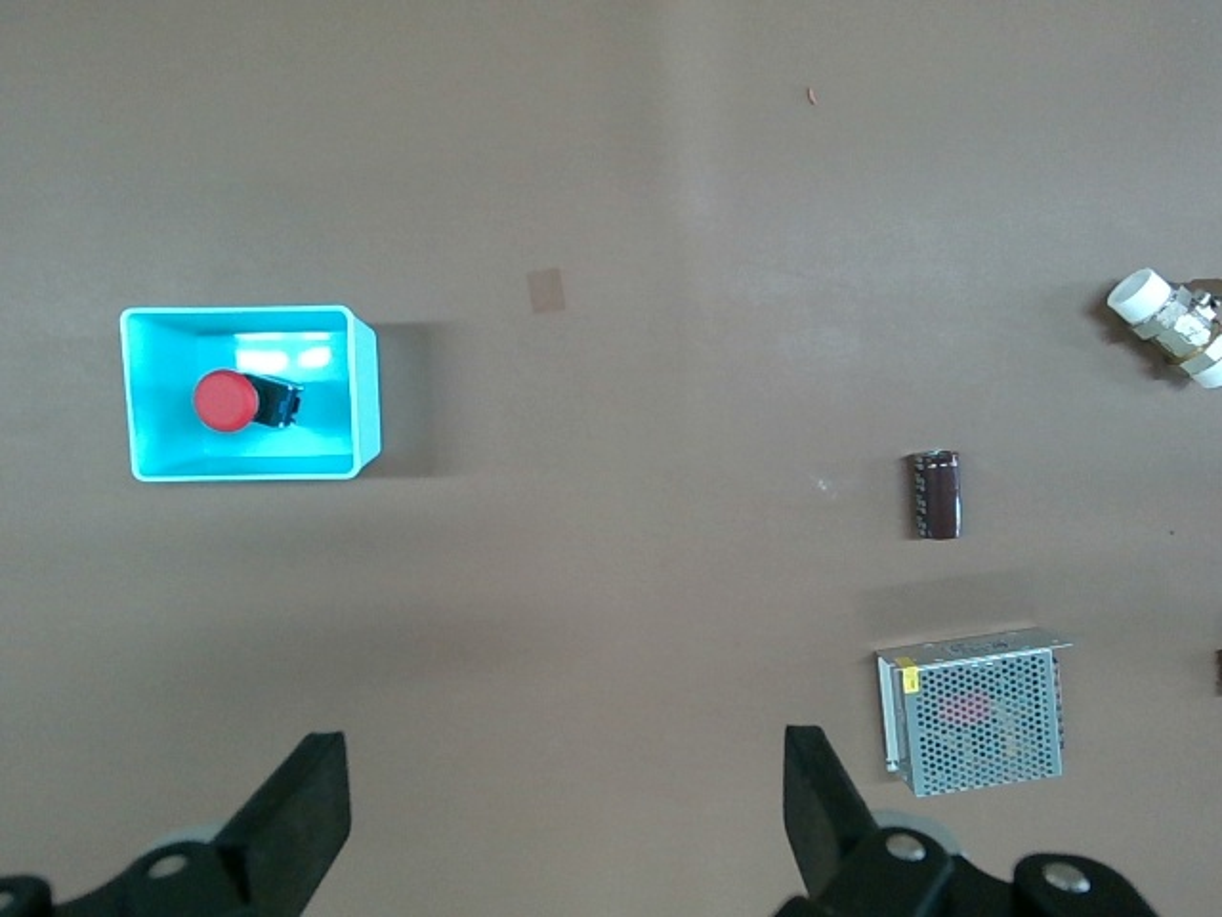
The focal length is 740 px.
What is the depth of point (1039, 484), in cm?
55.1
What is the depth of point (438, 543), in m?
0.547
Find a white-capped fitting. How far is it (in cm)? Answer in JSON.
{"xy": [1142, 291], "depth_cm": 50.4}
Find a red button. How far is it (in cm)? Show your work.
Location: (226, 400)
Edges: (202, 377), (248, 423)
Apparent span = sqrt((248 - 202)^2 + (423 - 377)^2) = 65 px
True span: about 3.9 cm
Depth = focal length * true span / apparent span = 740 * 3.9 / 65 = 44.4 cm
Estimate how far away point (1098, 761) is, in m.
0.574
